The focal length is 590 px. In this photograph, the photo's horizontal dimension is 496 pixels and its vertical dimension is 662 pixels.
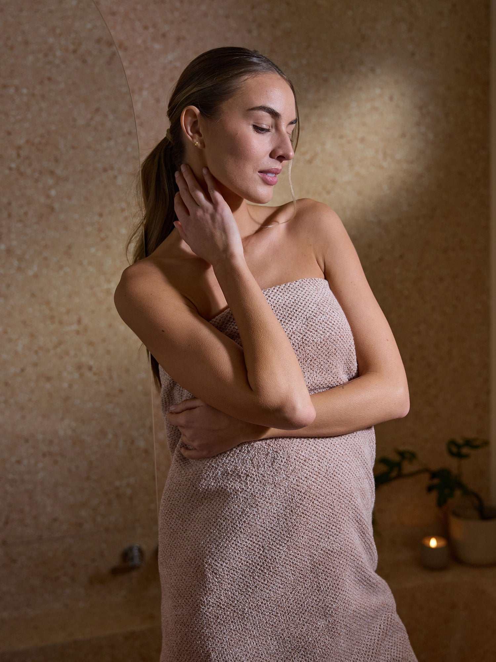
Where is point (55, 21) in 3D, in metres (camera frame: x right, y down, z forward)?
(-0.38, -0.61, 1.17)

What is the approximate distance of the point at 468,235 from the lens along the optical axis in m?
1.88

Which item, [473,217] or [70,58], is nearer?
[70,58]

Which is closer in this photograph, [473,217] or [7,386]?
[7,386]

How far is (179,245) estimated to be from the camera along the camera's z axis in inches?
40.5

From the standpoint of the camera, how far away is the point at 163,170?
1.08m

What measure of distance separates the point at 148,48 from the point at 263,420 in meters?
1.18

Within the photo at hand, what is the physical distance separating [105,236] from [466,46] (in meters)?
1.29

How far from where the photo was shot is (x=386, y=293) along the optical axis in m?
1.83

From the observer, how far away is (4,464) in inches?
45.8

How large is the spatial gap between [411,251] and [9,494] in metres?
1.31

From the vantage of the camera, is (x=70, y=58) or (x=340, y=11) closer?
(x=70, y=58)

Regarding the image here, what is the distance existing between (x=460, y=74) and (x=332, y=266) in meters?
1.13

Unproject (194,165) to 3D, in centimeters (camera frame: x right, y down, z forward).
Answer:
(-9, -28, 102)

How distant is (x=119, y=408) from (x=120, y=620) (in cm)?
50

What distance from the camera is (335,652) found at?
0.95 m

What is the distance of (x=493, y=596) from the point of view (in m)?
1.69

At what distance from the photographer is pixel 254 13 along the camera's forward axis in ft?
5.41

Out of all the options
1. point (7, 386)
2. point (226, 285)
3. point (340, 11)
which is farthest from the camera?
point (340, 11)

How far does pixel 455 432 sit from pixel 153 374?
1.12 metres

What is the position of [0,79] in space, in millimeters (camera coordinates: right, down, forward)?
(-469, -476, 1126)

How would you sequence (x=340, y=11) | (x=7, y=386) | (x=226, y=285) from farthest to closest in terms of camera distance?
(x=340, y=11), (x=7, y=386), (x=226, y=285)

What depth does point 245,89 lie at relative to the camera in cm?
94
